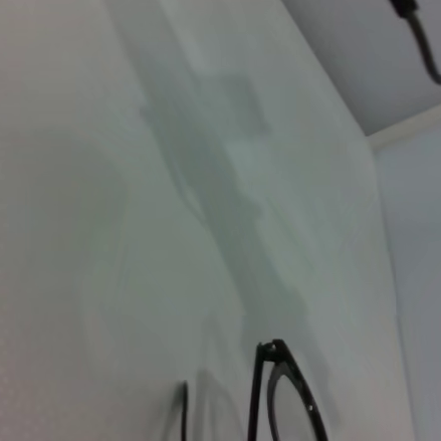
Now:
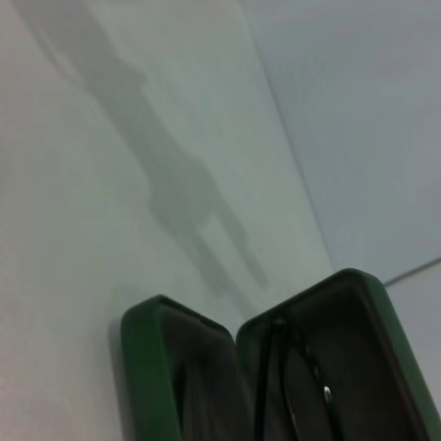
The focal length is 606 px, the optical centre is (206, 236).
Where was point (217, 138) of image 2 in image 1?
[320, 294]
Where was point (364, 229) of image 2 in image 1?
out of view
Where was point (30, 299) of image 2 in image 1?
out of view
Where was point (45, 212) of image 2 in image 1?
[129, 364]
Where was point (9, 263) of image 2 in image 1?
[80, 417]
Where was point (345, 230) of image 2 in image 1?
[439, 416]
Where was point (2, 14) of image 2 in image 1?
[142, 165]
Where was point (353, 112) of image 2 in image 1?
out of view
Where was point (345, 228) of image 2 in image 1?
[440, 414]
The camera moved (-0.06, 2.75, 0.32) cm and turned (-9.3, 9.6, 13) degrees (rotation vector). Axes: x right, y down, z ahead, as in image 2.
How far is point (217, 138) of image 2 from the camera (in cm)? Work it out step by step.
In image 1: (320, 294)
Lens distortion: small
Corrected for the turn = (320, 294) rotated by (9.3, -9.6, -13) degrees = (217, 181)
Disparity in y = 181 - 138 = 43 px
Pixels from centre = 181 - 236 = -55 px
Depth = (focal length × move down - pixels from centre × move ahead) / disparity = (606 × 2.75 - (-55) × 0.32) / 43 = (1666.5 - (-17.6)) / 43 = 1684.1 / 43 = 39.2 cm
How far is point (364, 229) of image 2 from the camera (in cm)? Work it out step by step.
In image 1: out of view, so can't triangulate
Estimated depth ≈ 46.7 cm
